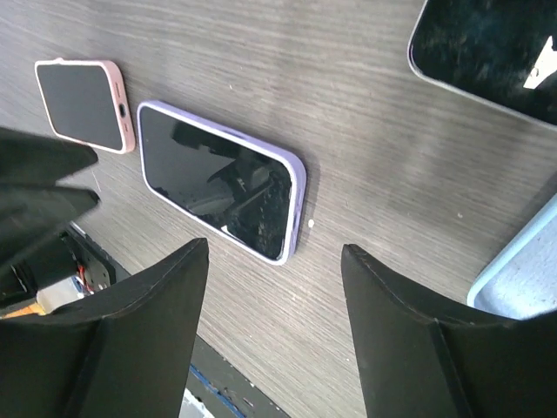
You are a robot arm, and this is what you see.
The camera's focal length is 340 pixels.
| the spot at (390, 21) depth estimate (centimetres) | 14.0 |
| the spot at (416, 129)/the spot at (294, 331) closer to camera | spot at (416, 129) |
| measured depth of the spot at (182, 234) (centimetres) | 29.8 |
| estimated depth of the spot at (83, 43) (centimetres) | 29.3 |
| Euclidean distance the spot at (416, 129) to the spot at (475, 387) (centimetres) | 11.7 |
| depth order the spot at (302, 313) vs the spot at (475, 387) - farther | spot at (302, 313) |
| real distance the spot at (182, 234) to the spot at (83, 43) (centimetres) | 18.7 |
